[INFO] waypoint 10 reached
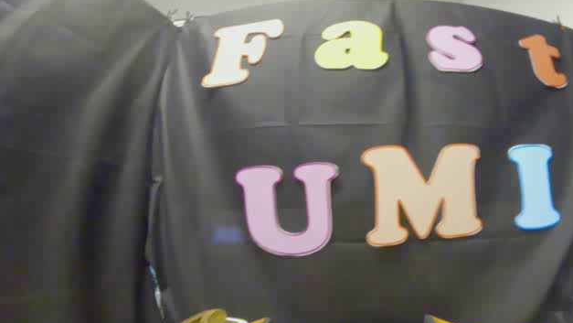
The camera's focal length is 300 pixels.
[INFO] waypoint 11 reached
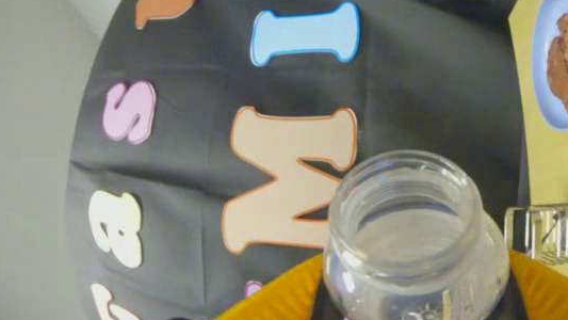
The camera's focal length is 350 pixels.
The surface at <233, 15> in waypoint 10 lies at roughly 40in from the camera.
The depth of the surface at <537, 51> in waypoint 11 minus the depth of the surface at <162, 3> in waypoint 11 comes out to -26in.
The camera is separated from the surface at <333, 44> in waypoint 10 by 34in.
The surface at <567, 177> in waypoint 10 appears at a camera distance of 25in.
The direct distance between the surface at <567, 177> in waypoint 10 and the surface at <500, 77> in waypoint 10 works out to 17in.
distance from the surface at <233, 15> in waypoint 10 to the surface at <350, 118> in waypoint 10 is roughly 27in
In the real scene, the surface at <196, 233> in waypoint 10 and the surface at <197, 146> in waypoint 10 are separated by 12in, point to point.
